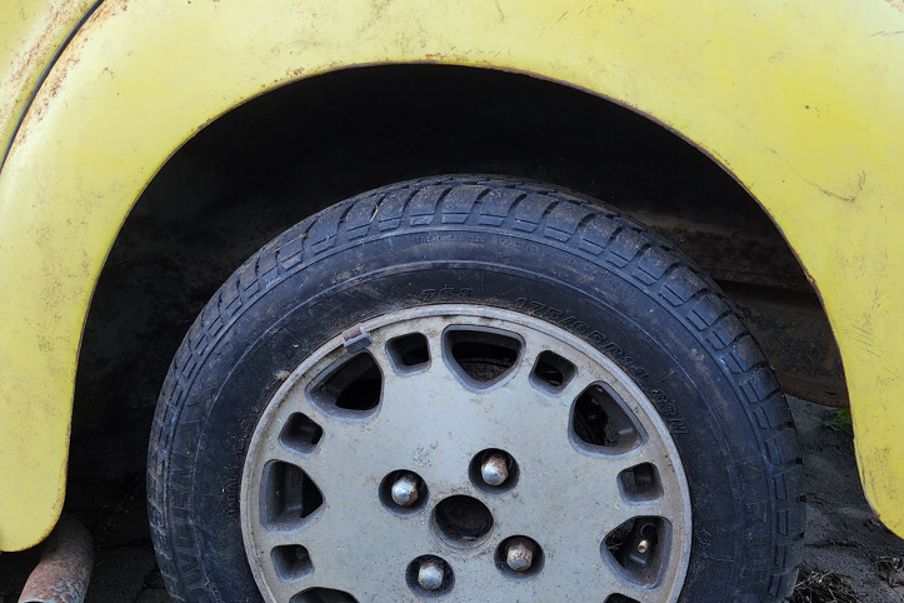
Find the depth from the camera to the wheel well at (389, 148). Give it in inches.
38.5 in
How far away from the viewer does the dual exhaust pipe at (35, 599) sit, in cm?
88.6 cm
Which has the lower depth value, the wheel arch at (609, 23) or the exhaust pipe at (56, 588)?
the wheel arch
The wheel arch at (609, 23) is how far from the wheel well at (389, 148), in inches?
11.6 in
